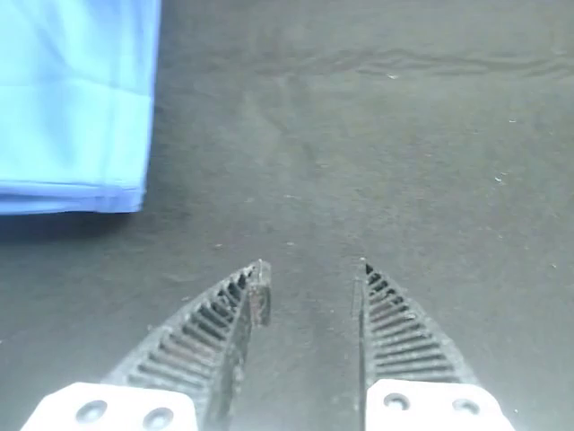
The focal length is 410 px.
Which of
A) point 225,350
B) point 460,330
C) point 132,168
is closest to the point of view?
point 225,350

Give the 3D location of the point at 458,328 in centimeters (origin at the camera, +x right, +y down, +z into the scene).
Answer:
(10.4, 7.1, 24.2)

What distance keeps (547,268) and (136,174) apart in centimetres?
25.5

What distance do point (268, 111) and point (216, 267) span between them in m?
0.094

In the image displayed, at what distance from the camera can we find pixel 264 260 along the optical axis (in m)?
0.222

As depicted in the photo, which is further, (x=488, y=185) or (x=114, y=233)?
(x=488, y=185)

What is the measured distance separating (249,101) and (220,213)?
2.67 inches

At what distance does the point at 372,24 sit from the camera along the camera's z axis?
10.29 inches

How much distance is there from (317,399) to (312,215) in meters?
0.099

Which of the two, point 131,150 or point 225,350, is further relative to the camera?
point 131,150

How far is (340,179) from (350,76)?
6.5 cm

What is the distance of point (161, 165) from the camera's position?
0.715 ft

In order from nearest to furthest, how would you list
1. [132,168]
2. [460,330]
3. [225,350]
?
[225,350], [132,168], [460,330]

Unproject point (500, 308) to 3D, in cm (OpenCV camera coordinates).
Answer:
(13.4, 6.1, 25.0)

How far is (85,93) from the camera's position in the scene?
0.192 meters

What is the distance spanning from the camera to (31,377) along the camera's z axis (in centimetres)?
19.1

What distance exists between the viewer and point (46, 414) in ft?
0.233

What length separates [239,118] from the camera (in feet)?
0.761

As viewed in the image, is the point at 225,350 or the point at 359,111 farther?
the point at 359,111

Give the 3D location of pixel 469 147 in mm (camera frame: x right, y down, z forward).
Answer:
(121, -39, 264)

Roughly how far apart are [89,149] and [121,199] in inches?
1.04

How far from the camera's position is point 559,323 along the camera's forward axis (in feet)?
0.847

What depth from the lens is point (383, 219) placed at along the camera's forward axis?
24.3 centimetres
